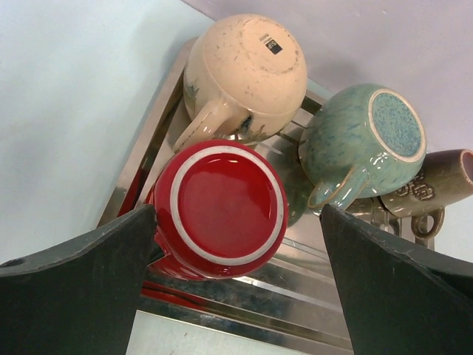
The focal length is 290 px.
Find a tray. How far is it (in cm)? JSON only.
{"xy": [284, 305], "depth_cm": 25.1}
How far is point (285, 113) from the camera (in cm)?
22.4
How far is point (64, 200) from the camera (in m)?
0.21
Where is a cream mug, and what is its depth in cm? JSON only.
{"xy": [245, 72], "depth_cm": 20.0}
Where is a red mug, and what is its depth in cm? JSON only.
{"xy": [217, 196], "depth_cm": 16.3}
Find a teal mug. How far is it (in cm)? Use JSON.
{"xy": [362, 146], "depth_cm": 23.7}
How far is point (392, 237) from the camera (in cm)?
9.8
